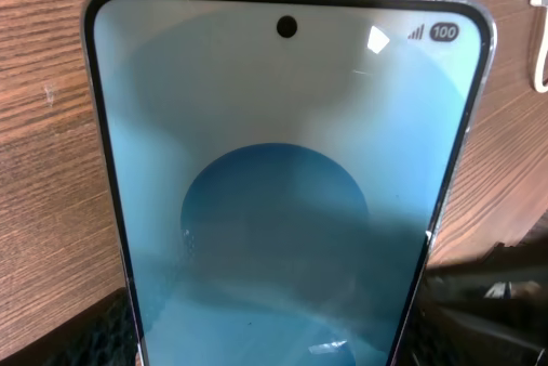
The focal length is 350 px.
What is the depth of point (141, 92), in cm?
6.3
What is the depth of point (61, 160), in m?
0.128
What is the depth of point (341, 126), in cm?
6.5
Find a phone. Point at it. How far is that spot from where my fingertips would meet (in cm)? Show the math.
Where the fingertips would meet: at (266, 307), depth: about 9.5 cm
Phone: at (286, 99), depth: about 6.3 cm
Ahead = object depth - fingertip depth = 6.3 - 9.5 = -3.2 cm
Right of the fingertips: about 0.4 cm
Down from the fingertips: about -4.9 cm
Distance = sqrt(ahead^2 + right^2 + down^2) = sqrt((-3.2)^2 + 0.4^2 + (-4.9)^2) = 5.9 cm
